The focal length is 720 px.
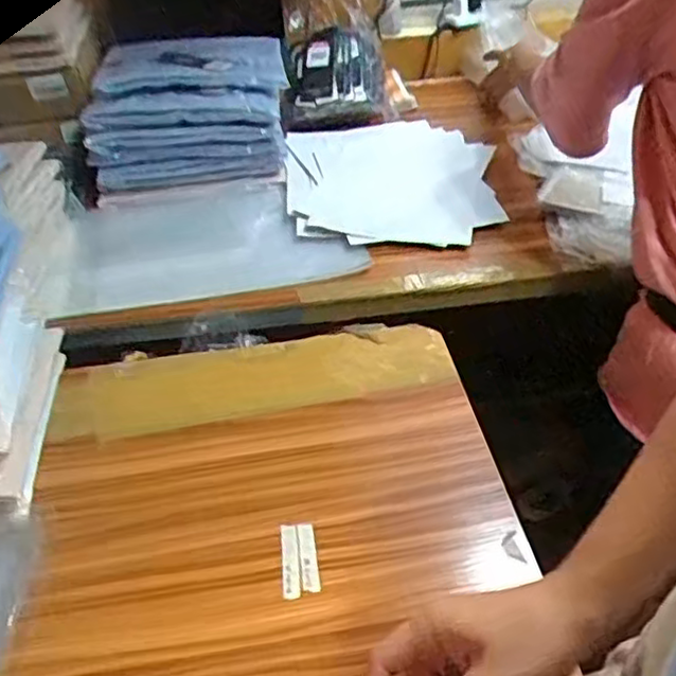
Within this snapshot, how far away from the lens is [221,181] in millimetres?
968

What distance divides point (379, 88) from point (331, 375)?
2.117ft

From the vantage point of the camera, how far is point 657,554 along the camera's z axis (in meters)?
0.419

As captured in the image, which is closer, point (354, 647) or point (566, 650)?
point (566, 650)

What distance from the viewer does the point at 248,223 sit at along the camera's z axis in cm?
92.7

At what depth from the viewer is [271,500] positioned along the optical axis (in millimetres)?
603

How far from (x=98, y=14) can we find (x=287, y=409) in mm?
928

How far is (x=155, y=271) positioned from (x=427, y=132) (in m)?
0.491

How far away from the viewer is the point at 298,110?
1081 mm

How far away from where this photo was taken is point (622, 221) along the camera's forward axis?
2.818 ft

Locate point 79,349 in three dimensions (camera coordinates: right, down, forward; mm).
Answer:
(-282, 12, 788)

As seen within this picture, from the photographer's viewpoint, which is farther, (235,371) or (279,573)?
(235,371)

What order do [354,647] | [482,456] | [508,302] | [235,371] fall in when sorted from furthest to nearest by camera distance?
1. [508,302]
2. [235,371]
3. [482,456]
4. [354,647]

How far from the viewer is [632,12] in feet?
2.057

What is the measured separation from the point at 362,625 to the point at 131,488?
232 millimetres

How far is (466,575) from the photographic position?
1.776 ft

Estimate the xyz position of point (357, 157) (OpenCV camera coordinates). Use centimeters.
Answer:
(3.0, -27.2, 108.6)

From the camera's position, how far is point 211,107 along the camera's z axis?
3.045 feet

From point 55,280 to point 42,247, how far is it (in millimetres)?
40

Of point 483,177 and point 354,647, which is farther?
point 483,177

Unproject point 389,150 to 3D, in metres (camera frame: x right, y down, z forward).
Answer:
(0.078, -0.285, 1.099)

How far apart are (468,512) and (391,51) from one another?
91.2cm

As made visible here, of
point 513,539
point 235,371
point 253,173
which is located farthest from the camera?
point 253,173
